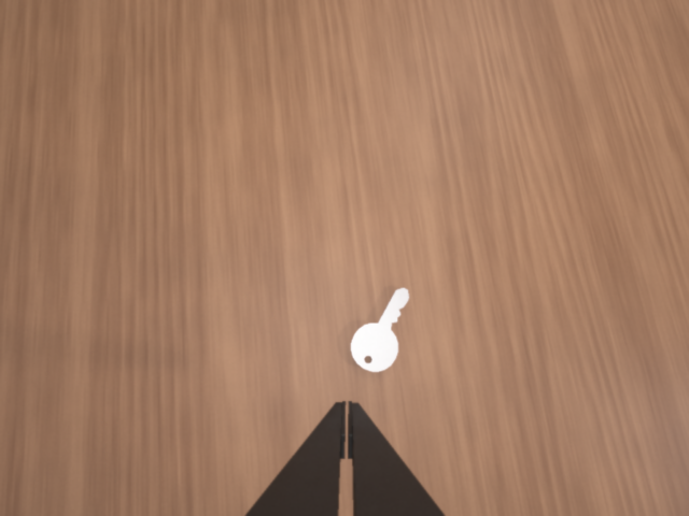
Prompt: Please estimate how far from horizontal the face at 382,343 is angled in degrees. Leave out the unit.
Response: 0

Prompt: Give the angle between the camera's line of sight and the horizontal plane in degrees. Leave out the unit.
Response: 77

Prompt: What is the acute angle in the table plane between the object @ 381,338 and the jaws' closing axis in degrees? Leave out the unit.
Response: 52

